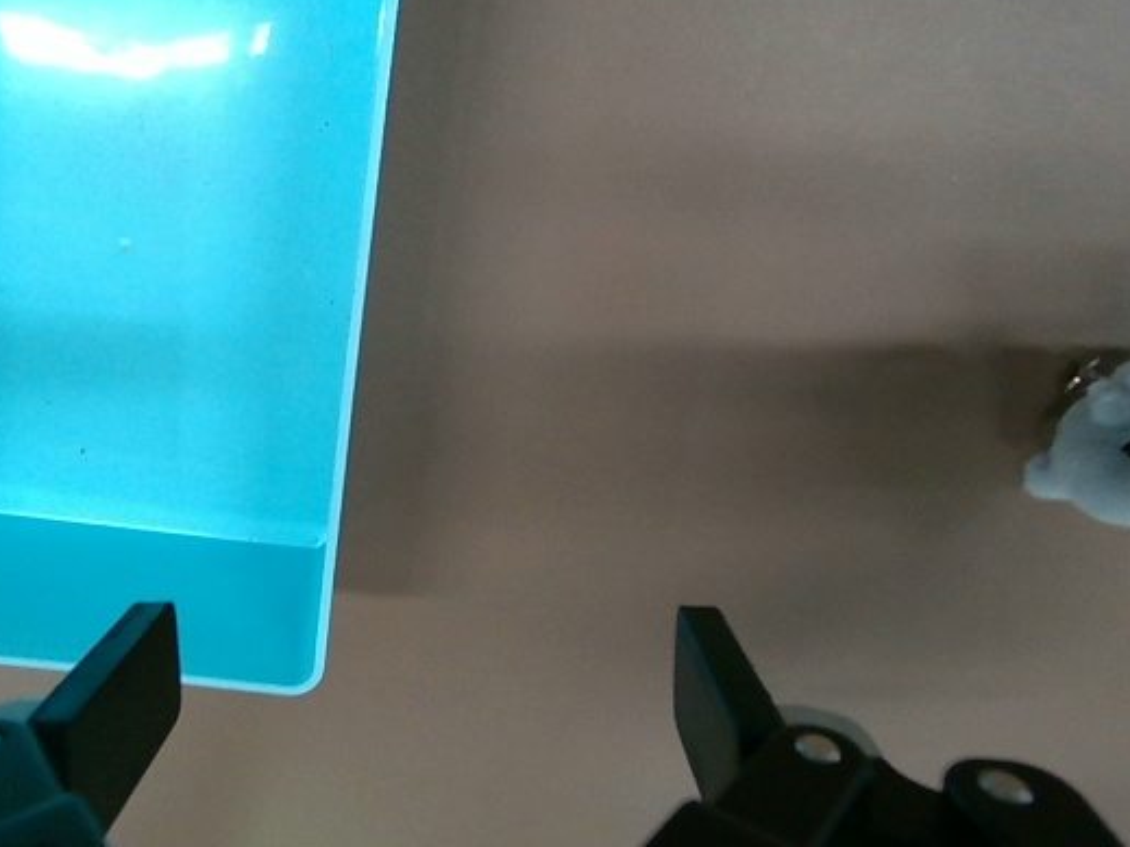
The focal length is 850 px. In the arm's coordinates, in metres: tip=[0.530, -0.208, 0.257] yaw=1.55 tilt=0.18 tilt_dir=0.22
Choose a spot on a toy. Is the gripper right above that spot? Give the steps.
Toy: at (1098, 456)
Spot straight below the gripper: (434, 324)
Error right in the image ≈ 0.313 m
Error up in the image ≈ -0.062 m
Image right, in the arm's axes = (cos(yaw), sin(yaw)) = (cos(1.55), sin(1.55)) = (0.021, 1.000)
Image up, in the arm's axes = (-sin(yaw), cos(yaw)) = (-1.000, 0.021)
Move = error right * image right + error up * image up = 0.313 * (0.021, 1.000) + (-0.062) * (-1.000, 0.021) = (0.069, 0.312) m
Target = tip + move = (0.530, -0.208) + (0.069, 0.312) = (0.599, 0.104) m
Distance to move = sqrt(0.069^2 + 0.312^2) = 0.320 m
Lined up (within 0.02 m)? 0.320 >= 0.02, so no
